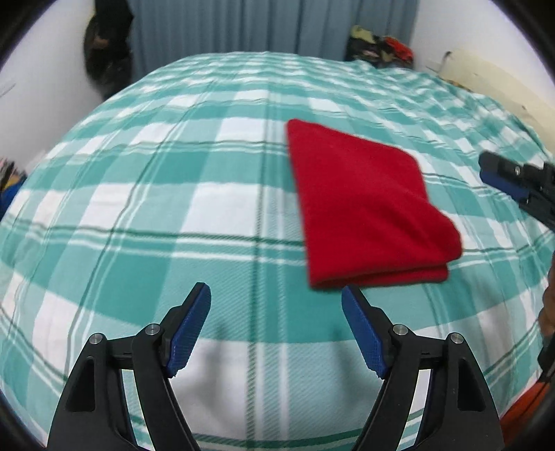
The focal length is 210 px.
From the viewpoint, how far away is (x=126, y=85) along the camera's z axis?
1.397 m

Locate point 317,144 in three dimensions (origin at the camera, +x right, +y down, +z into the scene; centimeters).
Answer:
(5.3, -10.6, 24.9)

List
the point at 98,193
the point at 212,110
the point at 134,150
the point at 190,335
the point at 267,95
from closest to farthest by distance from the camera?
1. the point at 190,335
2. the point at 98,193
3. the point at 134,150
4. the point at 212,110
5. the point at 267,95

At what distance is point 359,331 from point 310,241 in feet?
0.342

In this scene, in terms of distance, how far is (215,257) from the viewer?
18.0 cm

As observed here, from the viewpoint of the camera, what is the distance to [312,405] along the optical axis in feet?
0.352

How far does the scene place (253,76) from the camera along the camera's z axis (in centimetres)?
54.4

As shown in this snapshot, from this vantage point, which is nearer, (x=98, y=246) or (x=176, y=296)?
(x=176, y=296)

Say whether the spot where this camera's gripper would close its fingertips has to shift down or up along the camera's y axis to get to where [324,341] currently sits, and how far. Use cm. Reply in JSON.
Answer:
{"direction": "down", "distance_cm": 4.7}

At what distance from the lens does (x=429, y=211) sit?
18.5 centimetres

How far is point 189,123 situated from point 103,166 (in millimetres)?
171

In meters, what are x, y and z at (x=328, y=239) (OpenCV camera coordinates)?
(0.045, 0.008, 0.177)

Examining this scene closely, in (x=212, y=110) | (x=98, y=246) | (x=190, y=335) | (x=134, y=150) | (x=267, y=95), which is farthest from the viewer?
(x=267, y=95)

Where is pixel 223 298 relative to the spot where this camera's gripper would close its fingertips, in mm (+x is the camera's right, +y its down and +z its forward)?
(-39, 18, 26)

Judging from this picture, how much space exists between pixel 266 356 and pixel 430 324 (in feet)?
0.507

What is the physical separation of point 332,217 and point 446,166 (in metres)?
0.394

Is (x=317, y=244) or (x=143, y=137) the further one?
(x=143, y=137)

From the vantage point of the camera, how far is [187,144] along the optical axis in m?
0.288

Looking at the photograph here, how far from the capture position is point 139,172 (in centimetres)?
24.8

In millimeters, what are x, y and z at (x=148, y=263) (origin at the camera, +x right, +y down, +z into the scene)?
(-116, 30, 170)

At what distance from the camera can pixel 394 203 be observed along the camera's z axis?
0.179m

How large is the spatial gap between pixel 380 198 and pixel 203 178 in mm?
198

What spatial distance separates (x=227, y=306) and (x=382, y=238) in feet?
0.458

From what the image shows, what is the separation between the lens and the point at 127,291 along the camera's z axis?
5.87 inches

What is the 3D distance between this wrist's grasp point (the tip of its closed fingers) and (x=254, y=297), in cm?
3.6

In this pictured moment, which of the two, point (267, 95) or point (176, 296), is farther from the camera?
point (267, 95)

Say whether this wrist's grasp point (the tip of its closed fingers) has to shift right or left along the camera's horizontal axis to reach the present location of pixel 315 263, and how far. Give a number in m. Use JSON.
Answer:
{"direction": "right", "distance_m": 0.033}
